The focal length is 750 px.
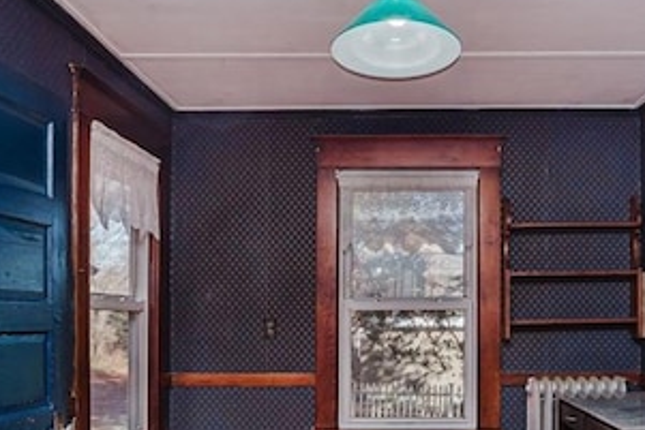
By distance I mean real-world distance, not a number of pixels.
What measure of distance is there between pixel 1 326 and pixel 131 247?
1.62 metres

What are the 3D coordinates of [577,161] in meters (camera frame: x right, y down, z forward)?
(1.52, -0.32, 4.38)

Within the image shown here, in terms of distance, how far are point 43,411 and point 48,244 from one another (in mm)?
601

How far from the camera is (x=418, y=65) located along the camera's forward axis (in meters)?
2.29

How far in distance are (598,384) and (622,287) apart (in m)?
0.68

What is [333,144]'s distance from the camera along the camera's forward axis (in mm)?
4476

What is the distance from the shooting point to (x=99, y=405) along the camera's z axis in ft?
12.4

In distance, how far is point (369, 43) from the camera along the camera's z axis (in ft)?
7.38

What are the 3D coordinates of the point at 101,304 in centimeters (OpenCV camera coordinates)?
(-104, 44, 371)

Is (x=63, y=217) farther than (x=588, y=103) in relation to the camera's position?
No

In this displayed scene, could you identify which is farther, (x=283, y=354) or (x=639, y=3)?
(x=283, y=354)

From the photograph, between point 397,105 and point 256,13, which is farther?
point 397,105

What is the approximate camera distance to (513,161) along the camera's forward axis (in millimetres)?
4405

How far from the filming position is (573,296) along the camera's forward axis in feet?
14.1

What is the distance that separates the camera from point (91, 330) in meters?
3.54

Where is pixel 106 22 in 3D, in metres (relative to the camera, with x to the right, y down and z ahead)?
(-0.88, -0.78, 3.38)

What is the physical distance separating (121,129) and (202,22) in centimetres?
82

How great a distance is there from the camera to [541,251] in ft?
14.2

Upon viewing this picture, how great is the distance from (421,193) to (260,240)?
99cm

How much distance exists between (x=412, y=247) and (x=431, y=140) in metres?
0.63

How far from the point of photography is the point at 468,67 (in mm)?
3718
